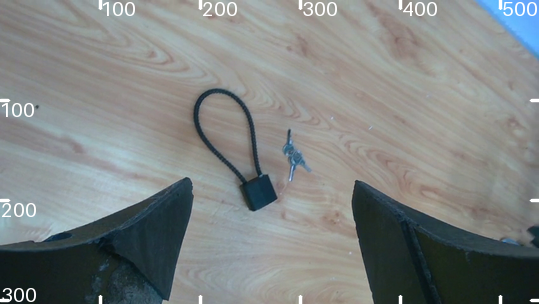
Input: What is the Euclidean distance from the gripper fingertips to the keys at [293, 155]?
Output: approximately 19.0cm
